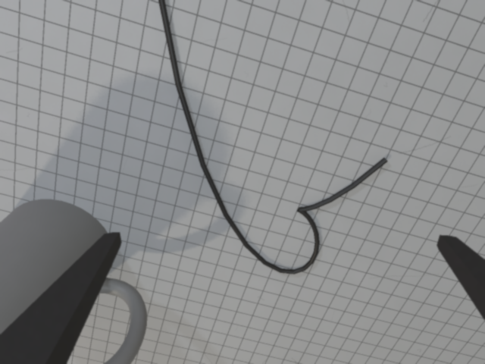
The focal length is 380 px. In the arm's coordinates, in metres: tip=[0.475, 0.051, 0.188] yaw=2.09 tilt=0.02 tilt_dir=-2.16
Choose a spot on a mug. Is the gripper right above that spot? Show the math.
Mug: at (48, 253)
Where the gripper would land: (266, 113)
Gap right in the image ≈ -0.118 m
Gap up in the image ≈ -0.066 m
Image right, in the arm's axes = (cos(yaw), sin(yaw)) = (cos(2.09), sin(2.09)) = (-0.496, 0.868)
Image up, in the arm's axes = (-sin(yaw), cos(yaw)) = (-0.868, -0.496)
Move = gap right × image right + gap up × image up = -0.118 × (-0.496, 0.868) + (-0.066) × (-0.868, -0.496) = (0.116, -0.070) m
Target = tip + move = (0.475, 0.051) + (0.116, -0.070) = (0.591, -0.019) m
Length of the move = √(0.116² + (-0.070)²) = 0.135 m
Lined up (within 0.02 m)? 0.135 ≥ 0.02, so no
